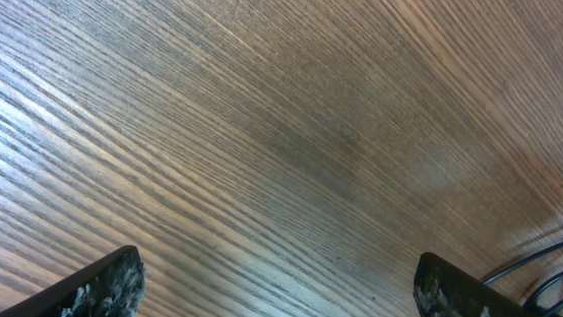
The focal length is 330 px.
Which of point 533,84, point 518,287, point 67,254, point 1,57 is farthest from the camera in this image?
point 518,287

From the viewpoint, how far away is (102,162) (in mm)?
152

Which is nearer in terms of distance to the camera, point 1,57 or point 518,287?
point 1,57

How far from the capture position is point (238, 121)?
159 mm

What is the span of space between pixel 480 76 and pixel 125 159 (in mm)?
189

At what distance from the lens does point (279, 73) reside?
0.155 meters

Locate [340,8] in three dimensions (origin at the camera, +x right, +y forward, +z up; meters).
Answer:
(0.027, 0.150, 0.069)

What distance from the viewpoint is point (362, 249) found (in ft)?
0.674

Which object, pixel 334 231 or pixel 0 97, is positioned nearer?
pixel 0 97

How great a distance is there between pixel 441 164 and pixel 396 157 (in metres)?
0.031

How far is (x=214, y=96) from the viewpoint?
0.152m

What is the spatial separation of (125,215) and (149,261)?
0.099 feet

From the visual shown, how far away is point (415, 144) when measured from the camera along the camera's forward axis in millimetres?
186

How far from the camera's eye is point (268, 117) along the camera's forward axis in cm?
16.1

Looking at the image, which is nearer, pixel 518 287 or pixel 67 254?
pixel 67 254

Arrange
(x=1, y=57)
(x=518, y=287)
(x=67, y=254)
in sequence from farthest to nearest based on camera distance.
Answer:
(x=518, y=287) → (x=67, y=254) → (x=1, y=57)

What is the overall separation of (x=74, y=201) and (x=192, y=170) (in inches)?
2.23

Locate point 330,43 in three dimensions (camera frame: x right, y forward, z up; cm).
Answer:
(2.3, 15.4, 5.5)

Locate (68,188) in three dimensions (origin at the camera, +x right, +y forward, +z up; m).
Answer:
(-0.099, 0.153, -0.014)

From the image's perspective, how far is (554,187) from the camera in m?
0.222

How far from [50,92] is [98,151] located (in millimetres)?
31

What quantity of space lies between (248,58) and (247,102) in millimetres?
20

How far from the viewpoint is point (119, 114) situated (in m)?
0.146
